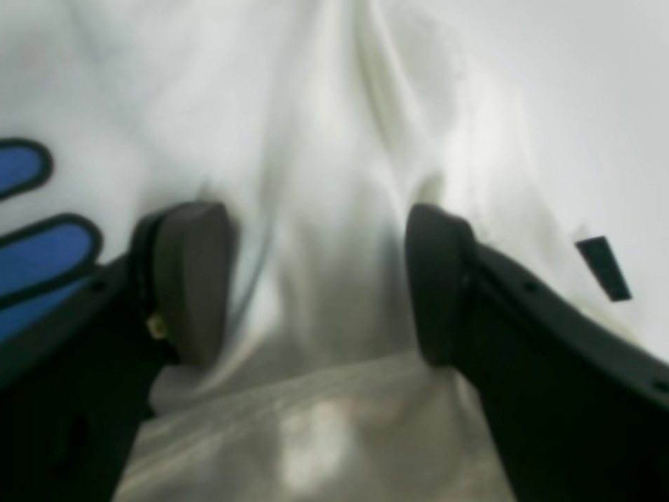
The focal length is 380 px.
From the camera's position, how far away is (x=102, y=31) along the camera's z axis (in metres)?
0.128

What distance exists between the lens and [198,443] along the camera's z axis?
0.099 m

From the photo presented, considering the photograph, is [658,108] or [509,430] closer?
[509,430]

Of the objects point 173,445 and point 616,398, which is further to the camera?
point 173,445

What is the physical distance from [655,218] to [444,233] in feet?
0.309

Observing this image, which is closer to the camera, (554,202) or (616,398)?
(616,398)

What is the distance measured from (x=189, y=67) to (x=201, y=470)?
0.125 metres

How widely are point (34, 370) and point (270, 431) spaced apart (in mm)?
63

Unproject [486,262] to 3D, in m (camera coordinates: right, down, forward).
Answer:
(0.031, 0.002, 0.081)

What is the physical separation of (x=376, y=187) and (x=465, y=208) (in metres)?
0.030

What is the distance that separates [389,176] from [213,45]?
7.7 cm

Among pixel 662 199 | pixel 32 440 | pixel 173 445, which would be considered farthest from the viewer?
pixel 662 199

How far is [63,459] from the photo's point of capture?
0.196ft

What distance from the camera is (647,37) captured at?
151 millimetres

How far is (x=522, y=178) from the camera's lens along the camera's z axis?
0.429 ft

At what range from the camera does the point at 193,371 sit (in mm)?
106

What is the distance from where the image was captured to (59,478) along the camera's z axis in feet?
0.194

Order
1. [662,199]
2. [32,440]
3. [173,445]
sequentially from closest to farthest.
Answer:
[32,440] → [173,445] → [662,199]

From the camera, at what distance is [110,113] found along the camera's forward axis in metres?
0.121

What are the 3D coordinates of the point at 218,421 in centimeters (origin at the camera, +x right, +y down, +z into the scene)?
(-3.1, 4.6, 10.2)

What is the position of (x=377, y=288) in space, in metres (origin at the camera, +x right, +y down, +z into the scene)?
(0.013, 0.011, 0.116)

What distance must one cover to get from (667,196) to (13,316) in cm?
21.1

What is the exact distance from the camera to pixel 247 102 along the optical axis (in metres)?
0.128
